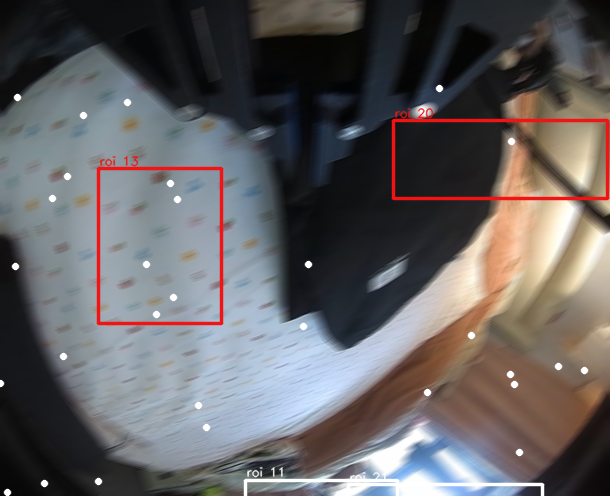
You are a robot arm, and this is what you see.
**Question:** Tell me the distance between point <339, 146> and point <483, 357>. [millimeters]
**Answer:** 2038

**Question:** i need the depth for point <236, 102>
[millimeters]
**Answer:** 62

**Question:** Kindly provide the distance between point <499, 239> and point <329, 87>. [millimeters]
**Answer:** 1161

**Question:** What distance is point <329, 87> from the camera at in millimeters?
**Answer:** 66

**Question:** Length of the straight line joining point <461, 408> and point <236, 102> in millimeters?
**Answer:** 1899

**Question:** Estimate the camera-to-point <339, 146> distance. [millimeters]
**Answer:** 86

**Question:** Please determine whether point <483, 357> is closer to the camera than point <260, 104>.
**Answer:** nope

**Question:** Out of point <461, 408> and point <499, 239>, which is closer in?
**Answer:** point <499, 239>

